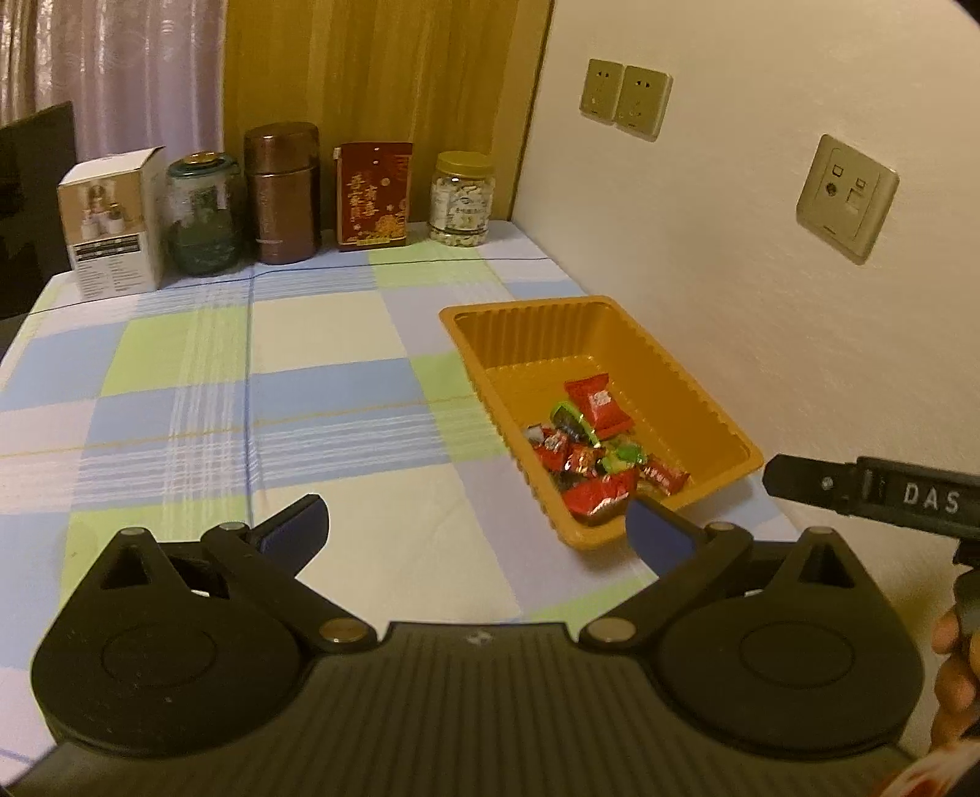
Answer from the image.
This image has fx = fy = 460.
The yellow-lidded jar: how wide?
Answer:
roughly 9.5 centimetres
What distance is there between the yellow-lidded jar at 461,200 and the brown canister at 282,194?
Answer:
roughly 26.4 centimetres
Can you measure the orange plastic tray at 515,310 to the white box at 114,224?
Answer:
roughly 52.7 centimetres
